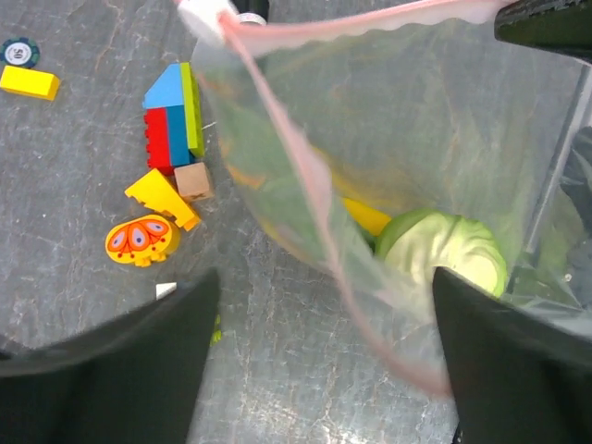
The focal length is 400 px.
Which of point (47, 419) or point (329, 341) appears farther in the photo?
point (329, 341)

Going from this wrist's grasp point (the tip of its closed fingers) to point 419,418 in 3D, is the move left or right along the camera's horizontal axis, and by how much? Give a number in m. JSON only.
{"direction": "right", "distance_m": 0.116}

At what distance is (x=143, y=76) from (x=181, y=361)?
1.390ft

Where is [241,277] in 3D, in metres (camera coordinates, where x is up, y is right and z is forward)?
(-0.059, -0.055, 0.425)

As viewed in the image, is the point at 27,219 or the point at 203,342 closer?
the point at 203,342

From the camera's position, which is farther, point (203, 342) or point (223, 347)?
point (223, 347)

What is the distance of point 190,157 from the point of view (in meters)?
0.420

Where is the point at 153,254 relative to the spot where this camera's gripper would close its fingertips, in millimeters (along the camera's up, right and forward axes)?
(-13, -149, 252)

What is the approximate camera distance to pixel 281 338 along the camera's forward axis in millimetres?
414

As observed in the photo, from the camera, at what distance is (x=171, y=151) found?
1.362ft

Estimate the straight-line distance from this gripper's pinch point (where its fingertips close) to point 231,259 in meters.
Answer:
0.291

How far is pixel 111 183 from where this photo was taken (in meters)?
0.442

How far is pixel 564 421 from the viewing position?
0.212ft

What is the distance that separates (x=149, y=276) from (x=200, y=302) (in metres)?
0.316

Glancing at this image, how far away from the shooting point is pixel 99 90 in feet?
1.510

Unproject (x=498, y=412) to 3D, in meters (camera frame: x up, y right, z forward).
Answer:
(-0.046, 0.049, 0.091)

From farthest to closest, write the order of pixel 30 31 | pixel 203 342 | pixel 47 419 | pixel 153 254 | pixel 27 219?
pixel 30 31
pixel 27 219
pixel 153 254
pixel 203 342
pixel 47 419

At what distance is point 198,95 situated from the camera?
0.458 m

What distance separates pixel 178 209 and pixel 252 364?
0.173 metres

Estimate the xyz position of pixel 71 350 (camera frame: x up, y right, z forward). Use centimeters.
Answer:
(-2.5, -4.3, 8.0)

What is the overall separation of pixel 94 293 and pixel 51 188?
122 mm

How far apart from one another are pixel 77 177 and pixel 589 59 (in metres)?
0.459

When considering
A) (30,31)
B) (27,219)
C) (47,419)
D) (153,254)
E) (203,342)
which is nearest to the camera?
(47,419)

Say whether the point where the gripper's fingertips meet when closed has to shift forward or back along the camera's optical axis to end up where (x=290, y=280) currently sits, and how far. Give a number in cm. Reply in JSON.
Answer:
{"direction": "forward", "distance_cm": 27.6}

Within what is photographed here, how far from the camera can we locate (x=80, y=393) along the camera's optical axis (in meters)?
0.072

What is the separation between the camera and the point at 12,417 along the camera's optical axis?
0.191ft

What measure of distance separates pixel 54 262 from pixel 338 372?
0.312m
